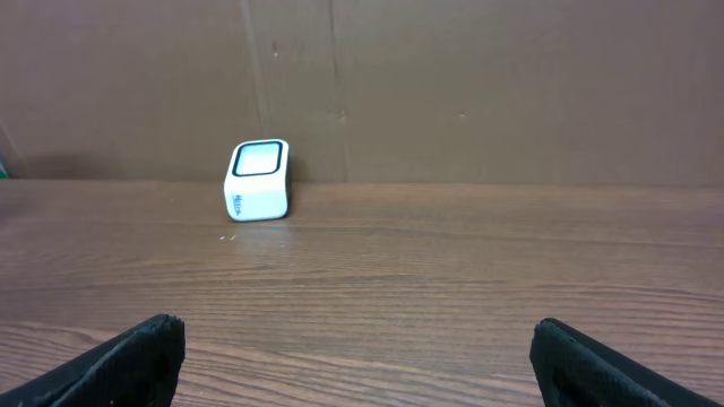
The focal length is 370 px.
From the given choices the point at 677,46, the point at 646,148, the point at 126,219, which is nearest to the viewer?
the point at 677,46

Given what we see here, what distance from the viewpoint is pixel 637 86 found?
1.653 ft

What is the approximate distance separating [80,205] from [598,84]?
2.847 ft

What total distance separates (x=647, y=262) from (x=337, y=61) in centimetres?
48.6

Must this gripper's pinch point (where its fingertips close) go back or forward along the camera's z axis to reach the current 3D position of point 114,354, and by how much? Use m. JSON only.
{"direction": "back", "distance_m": 0.024}

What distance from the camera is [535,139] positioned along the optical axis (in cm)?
56.3

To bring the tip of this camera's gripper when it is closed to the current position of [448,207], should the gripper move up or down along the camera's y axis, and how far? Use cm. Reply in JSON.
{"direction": "up", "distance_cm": 2.7}

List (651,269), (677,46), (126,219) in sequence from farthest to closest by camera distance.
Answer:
(126,219) → (677,46) → (651,269)

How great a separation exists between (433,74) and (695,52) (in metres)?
0.334

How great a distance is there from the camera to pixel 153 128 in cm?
70.3

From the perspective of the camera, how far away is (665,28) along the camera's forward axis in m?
0.470

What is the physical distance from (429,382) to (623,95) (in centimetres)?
48.8

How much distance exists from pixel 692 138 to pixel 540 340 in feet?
2.028

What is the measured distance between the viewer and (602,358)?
0.070 meters

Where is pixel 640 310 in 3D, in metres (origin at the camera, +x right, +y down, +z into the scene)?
(0.261, 0.100, 0.336)

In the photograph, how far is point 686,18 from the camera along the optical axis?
46.1 cm

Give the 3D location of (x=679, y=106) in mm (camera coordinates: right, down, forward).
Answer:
(444, -132, 503)

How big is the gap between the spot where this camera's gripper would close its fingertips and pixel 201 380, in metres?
0.268

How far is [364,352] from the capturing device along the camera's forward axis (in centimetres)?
31.7

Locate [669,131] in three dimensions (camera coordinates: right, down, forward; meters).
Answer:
(0.444, -0.101, 0.519)

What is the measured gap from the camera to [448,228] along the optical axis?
492 mm

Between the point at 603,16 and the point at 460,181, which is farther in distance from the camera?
the point at 460,181

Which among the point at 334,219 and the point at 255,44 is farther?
the point at 255,44

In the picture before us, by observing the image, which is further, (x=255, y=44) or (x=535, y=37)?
(x=255, y=44)

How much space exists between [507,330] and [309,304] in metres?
0.190

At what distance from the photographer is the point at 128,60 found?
0.653 metres

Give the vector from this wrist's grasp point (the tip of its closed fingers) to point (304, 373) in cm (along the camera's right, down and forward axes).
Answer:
(-4.4, 10.6, 20.6)
